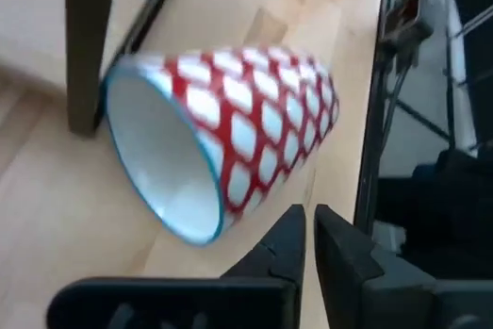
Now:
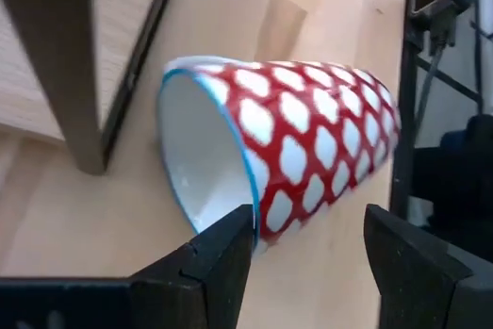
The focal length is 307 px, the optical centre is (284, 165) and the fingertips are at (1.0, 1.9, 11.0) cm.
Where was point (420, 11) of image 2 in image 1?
[389, 36]
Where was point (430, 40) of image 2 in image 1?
[397, 63]
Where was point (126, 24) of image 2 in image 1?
[129, 6]
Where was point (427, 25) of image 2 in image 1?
[395, 51]
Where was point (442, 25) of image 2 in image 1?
[407, 50]
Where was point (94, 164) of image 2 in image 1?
[86, 125]
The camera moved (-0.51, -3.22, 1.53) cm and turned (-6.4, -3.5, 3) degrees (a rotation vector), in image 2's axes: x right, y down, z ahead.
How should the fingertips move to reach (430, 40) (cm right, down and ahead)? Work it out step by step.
Match in image 1: (397, 63)
Lens distortion: small
Corrected for the turn = (397, 63) rotated by (6.4, 3.5, -3) degrees = (418, 13)
Disparity in y = 13 − 40 = -27 px
Pixels from centre = 13 − 165 = -152 px
Depth = (focal length × move down − pixels from centre × move ahead) / disparity = (307 × (-3.22) − (-152) × 1.53) / (-27) = (-988.54 − (-232.56)) / (-27) = -755.98 / (-27) = 28.0 cm
Right of the camera ≈ 13.4 cm
Down from the camera ≈ -11.6 cm
Offset = (right, down, depth) − fingertips = (13.4, -11.6, 28.0) − (1.0, 1.9, 11.0) = (12.4, -13.5, 17.0) cm
Between the fingers? no
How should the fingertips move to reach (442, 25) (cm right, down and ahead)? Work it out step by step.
Match in image 1: (407, 50)
Lens distortion: small
Corrected for the turn = (407, 50) rotated by (6.4, 3.5, -3) degrees = (429, -2)
Disparity in y = -2 − 25 = -27 px
Pixels from centre = -2 − 165 = -167 px
Depth = (focal length × move down − pixels from centre × move ahead) / disparity = (307 × (-3.22) − (-167) × 1.53) / (-27) = (-988.54 − (-255.51)) / (-27) = -733.03 / (-27) = 27.1 cm
Right of the camera ≈ 14.1 cm
Down from the camera ≈ -12.5 cm
Offset = (right, down, depth) − fingertips = (14.1, -12.5, 27.1) − (1.0, 1.9, 11.0) = (13.1, -14.4, 16.1) cm
Between the fingers? no
